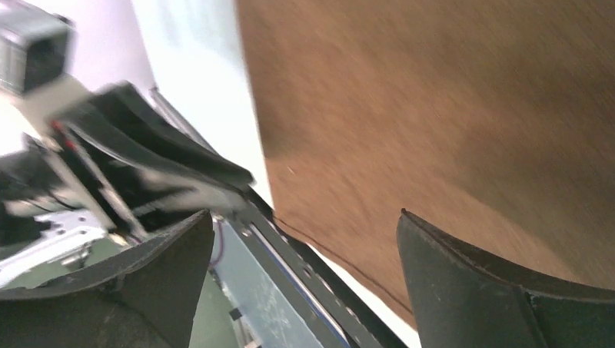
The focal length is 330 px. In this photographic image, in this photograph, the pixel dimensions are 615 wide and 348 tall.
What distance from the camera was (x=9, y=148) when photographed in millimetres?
630

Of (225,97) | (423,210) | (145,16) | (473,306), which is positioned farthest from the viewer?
(145,16)

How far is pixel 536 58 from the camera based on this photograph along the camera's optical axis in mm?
106

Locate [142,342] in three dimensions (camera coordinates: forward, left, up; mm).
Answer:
(84, 43, -44)

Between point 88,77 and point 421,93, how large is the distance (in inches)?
28.22

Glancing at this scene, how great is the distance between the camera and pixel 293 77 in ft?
0.756

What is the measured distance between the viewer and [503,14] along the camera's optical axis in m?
0.109

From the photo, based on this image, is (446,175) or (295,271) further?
(295,271)

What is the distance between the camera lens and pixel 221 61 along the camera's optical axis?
1.121 feet

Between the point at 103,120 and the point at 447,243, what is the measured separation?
220 millimetres

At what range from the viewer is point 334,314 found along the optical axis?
13.33 inches

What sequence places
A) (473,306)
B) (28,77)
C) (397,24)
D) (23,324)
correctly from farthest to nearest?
(28,77) > (397,24) > (473,306) > (23,324)

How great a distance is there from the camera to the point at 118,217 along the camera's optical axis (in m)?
0.241

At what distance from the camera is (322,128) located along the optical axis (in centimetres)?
22.3

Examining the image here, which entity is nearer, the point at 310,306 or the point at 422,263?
the point at 422,263

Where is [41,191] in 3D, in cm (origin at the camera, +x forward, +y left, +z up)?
(24.5, 19.9, -1.3)

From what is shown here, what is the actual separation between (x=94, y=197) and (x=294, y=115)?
0.151 meters

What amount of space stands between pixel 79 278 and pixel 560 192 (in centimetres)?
14.9

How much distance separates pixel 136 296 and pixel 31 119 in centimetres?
19.1

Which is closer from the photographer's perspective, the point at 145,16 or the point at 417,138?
the point at 417,138

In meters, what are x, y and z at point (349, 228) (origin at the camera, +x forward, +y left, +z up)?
(0.244, -0.031, -0.040)

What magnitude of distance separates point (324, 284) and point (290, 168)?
0.129 m

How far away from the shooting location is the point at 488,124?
12.9 centimetres
